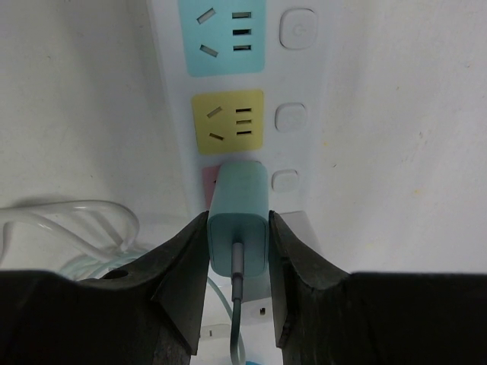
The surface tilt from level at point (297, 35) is 12°.
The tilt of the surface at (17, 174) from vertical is 90°.
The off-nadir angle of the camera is 41°.
